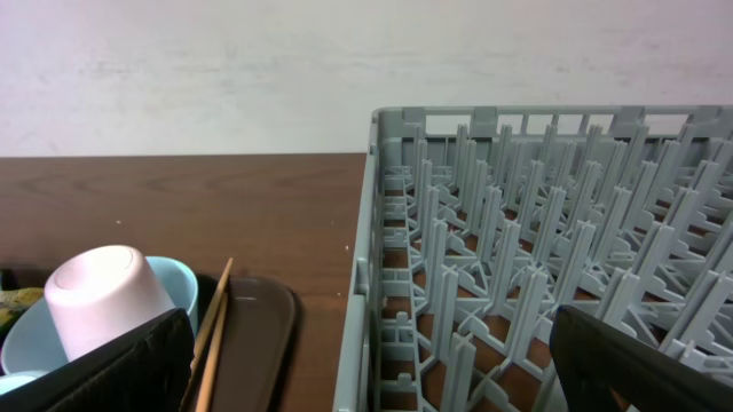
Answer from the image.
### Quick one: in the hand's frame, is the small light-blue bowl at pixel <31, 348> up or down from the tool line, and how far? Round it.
down 0.12 meters

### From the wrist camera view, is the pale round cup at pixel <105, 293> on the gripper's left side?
yes

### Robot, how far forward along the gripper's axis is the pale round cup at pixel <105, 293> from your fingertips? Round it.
0.11 meters

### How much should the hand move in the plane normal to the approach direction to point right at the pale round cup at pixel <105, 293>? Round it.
left 0.16 meters, down 0.07 meters

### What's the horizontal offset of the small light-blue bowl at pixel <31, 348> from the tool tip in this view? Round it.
left 0.23 meters

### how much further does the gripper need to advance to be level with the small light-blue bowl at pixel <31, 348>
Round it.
0.12 meters

